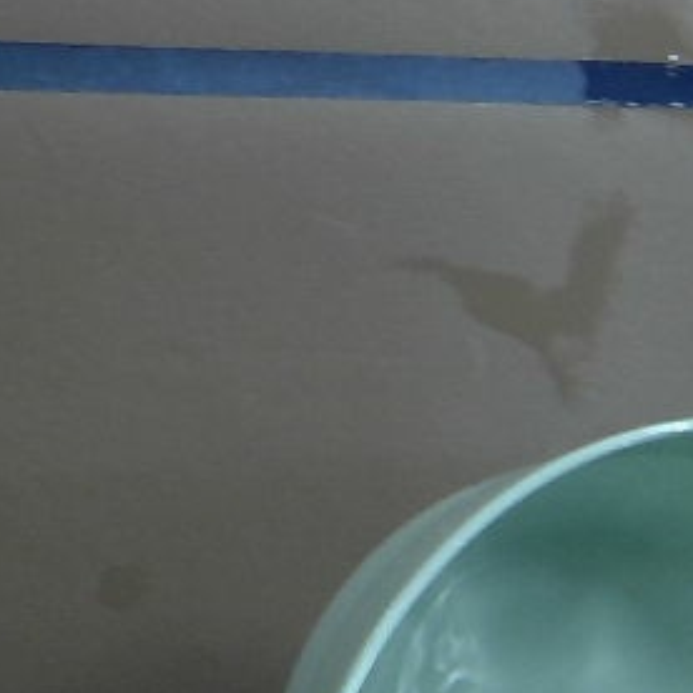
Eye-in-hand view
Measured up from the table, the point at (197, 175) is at 0.0 inches.
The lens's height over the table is 9.1 inches.
